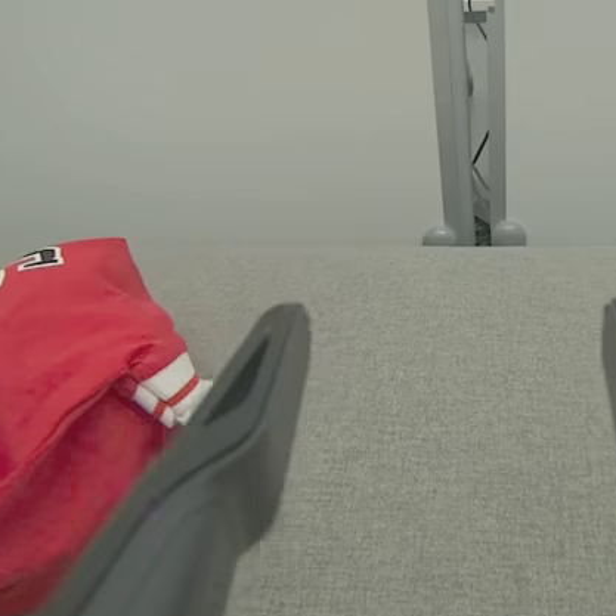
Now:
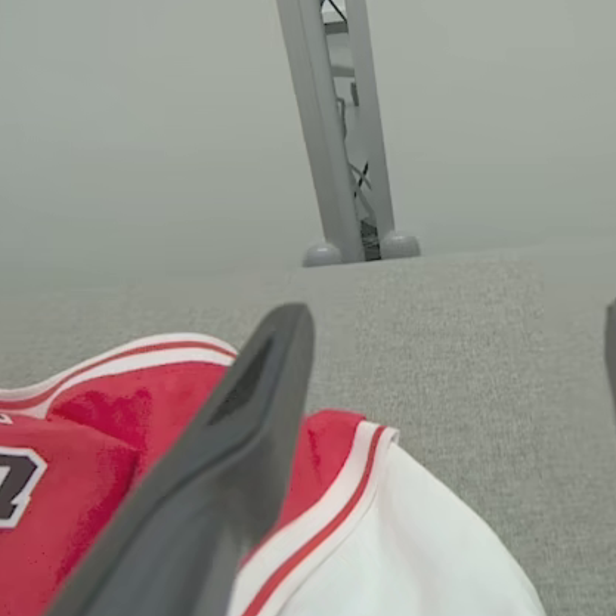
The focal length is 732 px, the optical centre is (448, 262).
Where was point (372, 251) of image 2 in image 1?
[482, 237]
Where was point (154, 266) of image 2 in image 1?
[290, 233]
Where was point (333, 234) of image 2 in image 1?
[451, 219]
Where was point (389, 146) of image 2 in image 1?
[507, 145]
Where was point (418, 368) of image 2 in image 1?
[550, 334]
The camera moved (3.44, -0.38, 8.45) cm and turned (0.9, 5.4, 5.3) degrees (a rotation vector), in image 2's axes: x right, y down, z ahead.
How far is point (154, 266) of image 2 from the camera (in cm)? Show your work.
Match in image 1: (290, 233)
Lens distortion: small
With the camera's turn undone = (290, 233) rotated by (-0.9, -5.4, -5.3) degrees = (215, 262)
Parallax in x = 215 - 154 = 61 px
Pixels from centre = 215 - 448 = -233 px
Depth = (focal length * move right - pixels from centre * move ahead) / parallax = (732 * 3.44 - (-233) * 8.45) / 61 = (2518.08 - (-1968.85)) / 61 = 4486.93 / 61 = 73.6 cm
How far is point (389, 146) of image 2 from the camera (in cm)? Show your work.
Match in image 1: (507, 145)
Lens distortion: small
With the camera's turn undone = (507, 145) rotated by (-0.9, -5.4, -5.3) degrees = (427, 155)
Parallax in x = 427 - 389 = 38 px
Pixels from centre = 427 - 448 = -21 px
Depth = (focal length * move right - pixels from centre * move ahead) / parallax = (732 * 3.44 - (-21) * 8.45) / 38 = (2518.08 - (-177.45)) / 38 = 2695.53 / 38 = 70.9 cm
